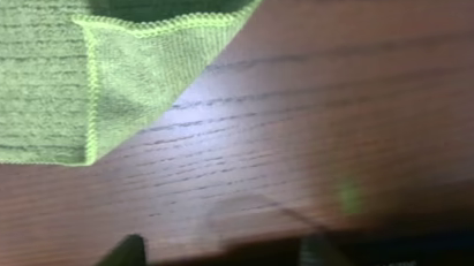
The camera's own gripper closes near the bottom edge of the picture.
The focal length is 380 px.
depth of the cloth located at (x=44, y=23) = 0.16 metres.
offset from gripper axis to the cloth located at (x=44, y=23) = Left by 0.08 metres, up by 0.04 metres.
